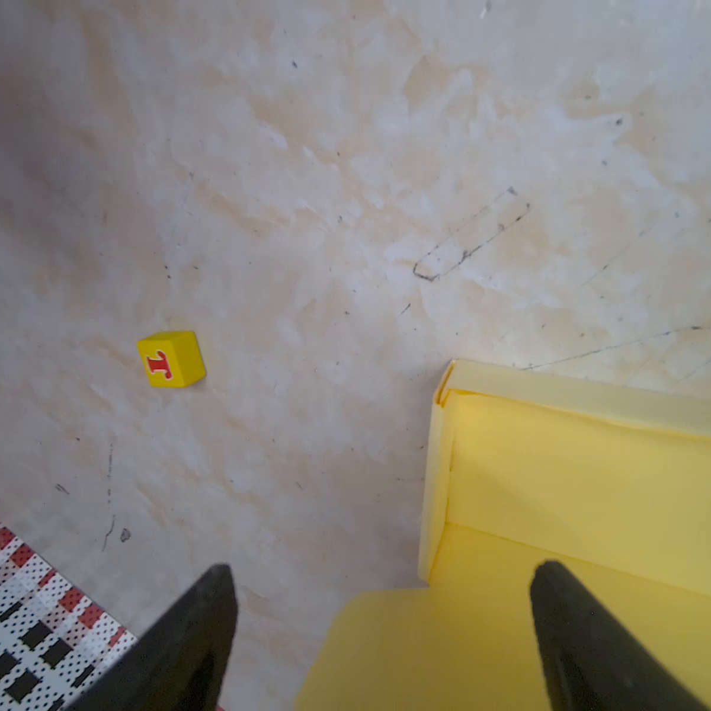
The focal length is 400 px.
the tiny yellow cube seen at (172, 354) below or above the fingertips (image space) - above
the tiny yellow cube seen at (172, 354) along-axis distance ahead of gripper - 15.4cm
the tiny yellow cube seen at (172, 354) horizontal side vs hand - left
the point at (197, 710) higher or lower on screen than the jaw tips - lower
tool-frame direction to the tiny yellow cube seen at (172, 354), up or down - down
